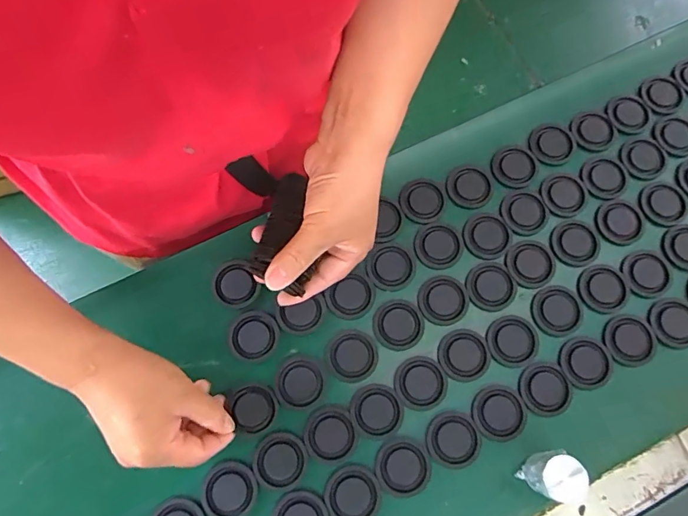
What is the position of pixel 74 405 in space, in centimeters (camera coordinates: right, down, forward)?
(-23.6, 13.0, 41.3)

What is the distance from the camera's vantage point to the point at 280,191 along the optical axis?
367 millimetres

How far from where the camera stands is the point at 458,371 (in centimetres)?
41.5

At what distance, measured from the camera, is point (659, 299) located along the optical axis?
0.430 metres

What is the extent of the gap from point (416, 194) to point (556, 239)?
0.143 meters

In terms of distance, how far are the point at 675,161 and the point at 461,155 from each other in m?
0.220

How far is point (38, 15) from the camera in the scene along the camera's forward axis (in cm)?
16.7

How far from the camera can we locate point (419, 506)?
386mm

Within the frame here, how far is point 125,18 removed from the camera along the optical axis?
0.583ft

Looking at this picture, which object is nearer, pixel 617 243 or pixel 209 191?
pixel 209 191

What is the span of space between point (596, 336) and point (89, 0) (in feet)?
1.454

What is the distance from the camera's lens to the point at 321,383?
16.31 inches

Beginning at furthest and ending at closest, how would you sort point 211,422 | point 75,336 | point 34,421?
point 34,421, point 211,422, point 75,336

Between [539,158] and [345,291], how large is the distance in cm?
24.4

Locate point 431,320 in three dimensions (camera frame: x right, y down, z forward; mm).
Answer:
(82, 58, 428)

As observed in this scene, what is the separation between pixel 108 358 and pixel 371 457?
0.225 metres

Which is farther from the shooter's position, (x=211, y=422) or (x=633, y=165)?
(x=633, y=165)

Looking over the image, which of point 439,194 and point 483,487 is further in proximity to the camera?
point 439,194

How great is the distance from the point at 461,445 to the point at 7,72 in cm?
39.3

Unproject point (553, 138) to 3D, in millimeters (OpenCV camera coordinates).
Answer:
(219, -124, 482)

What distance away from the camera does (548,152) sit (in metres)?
0.478

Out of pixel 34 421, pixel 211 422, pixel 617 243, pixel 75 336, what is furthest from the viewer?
pixel 617 243

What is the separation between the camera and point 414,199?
18.16 inches
